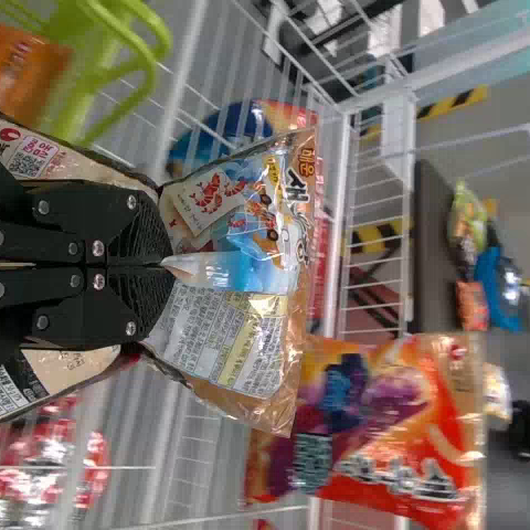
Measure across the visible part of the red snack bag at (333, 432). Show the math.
Actual span ≈ 19.1 cm
Edges: (252, 432), (481, 432)
Span in the image = 481 − 252 = 229 px
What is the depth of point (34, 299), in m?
0.111
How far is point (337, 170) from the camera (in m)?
0.576
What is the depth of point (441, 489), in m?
0.315
